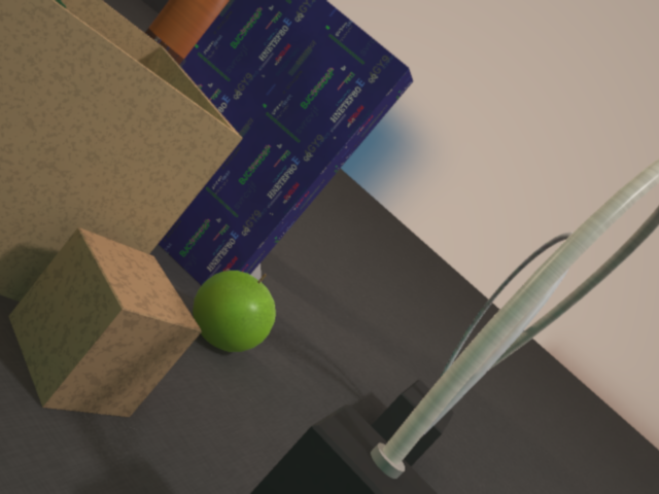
Prompt: Tell me how far it is between pixel 249,160 and pixel 9,291. Give it in millimetres.
Response: 300 mm.

Prompt: Checking: how far is the box at pixel 284,119 from my camera right now (millimetres)?
Response: 637 mm.

Prompt: Pixel 385,463 vs pixel 249,160: is the first one nearer the camera? Reply YES or NO.
Response: YES.

Prompt: Camera distance of pixel 9,291 (millimetres)?
Response: 396 mm.

Prompt: Need the closer of pixel 58,327 and pixel 349,480 to the camera.
Response: Pixel 349,480.

